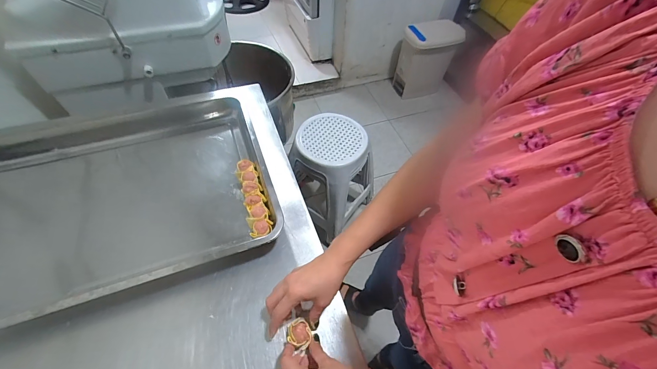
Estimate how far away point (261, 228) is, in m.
0.48
